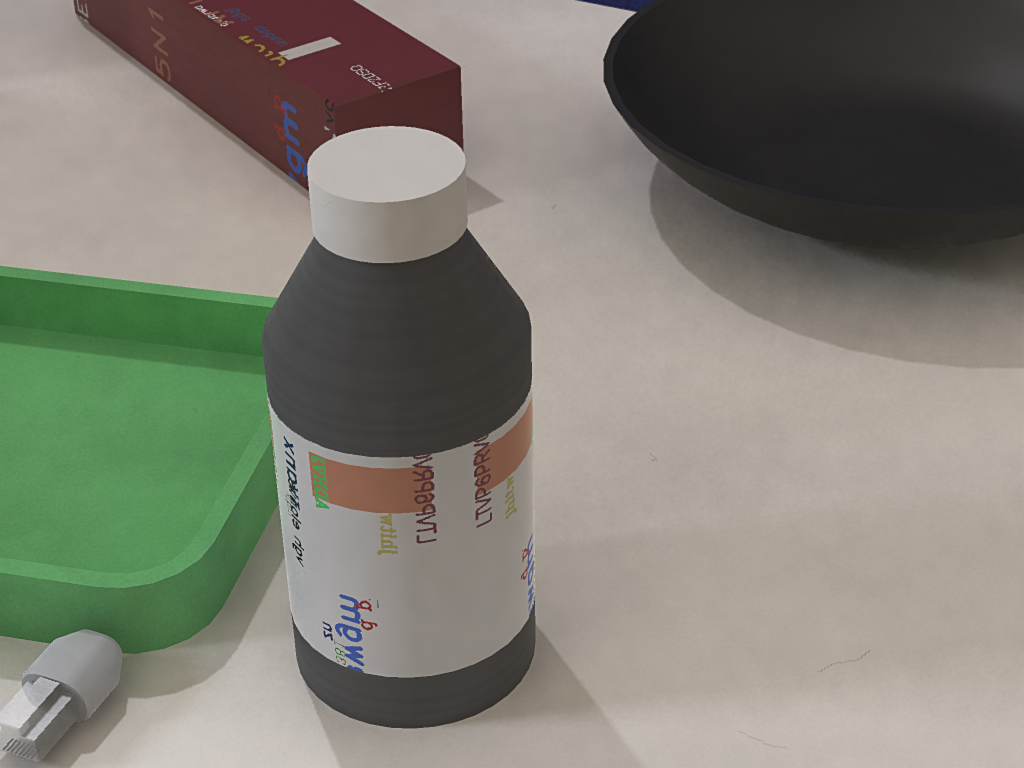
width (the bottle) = 2.1 inches.
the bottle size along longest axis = 5.1 inches.
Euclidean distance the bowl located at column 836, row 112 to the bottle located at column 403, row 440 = 12.2 inches.
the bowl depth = 25.1 inches.
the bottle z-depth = 14.6 inches.
